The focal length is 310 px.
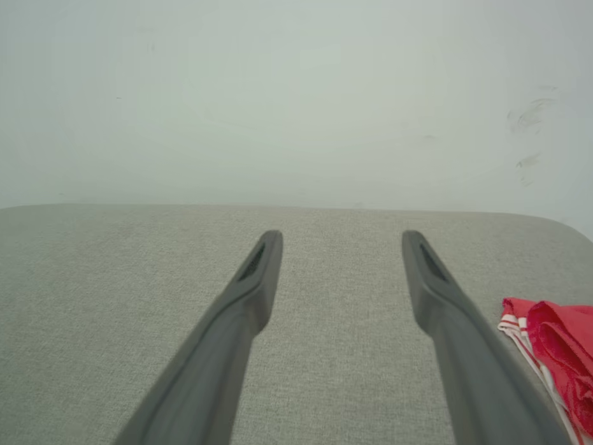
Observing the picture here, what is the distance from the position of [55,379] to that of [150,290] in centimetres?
11.0

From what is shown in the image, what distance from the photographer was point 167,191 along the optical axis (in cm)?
79.9

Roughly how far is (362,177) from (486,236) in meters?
0.324

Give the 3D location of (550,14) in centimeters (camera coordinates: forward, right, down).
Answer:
(45.7, 42.8, -35.4)

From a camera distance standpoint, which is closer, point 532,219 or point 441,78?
point 532,219

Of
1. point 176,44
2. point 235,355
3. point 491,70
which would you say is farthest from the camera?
point 176,44

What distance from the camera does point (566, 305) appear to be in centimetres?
28.1

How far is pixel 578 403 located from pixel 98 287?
465 millimetres

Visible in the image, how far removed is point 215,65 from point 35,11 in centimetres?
37.9

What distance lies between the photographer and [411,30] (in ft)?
1.717

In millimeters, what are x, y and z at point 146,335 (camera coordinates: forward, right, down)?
(310, -139, 106)

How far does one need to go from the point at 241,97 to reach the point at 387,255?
0.460 metres

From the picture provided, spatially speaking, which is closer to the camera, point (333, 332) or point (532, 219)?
point (333, 332)

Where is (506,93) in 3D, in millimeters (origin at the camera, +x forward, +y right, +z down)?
(529, 391, -243)

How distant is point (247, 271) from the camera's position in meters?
0.092

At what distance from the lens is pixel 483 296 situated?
0.302 metres

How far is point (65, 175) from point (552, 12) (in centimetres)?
110.7

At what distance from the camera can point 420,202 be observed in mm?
676

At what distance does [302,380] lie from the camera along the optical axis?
0.824 ft

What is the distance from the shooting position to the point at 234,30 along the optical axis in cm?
59.1

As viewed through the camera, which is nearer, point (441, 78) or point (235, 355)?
point (235, 355)

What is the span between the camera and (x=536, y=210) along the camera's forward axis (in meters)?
0.619

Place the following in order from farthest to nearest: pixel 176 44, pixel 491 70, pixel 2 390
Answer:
1. pixel 176 44
2. pixel 491 70
3. pixel 2 390
